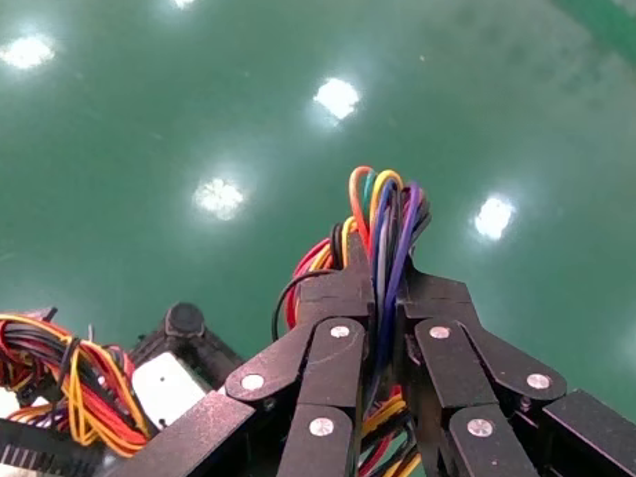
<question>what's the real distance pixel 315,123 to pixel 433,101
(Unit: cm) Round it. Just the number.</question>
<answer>68</answer>
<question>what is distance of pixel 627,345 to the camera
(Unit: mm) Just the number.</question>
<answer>2118</answer>
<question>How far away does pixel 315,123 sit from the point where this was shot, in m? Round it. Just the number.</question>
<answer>2.20</answer>
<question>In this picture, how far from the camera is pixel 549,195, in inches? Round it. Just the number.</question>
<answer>99</answer>
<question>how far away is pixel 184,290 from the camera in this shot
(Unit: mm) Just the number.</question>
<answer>1583</answer>
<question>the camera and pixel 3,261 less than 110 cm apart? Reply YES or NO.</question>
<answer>NO</answer>
